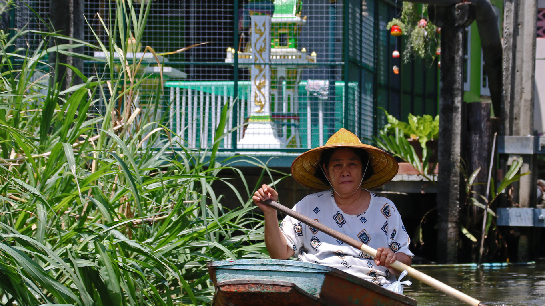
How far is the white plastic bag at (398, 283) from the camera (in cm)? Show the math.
Opposite edges: (383, 287), (406, 270)
Real size ~ 17.4 cm
Apparent size = sqrt((406 - 383)**2 + (287 - 270)**2) = 29 px
Focal length ~ 1600 px
Distance = focal length * real size / apparent size = 1600 * 17.4 / 29 = 960.0 cm
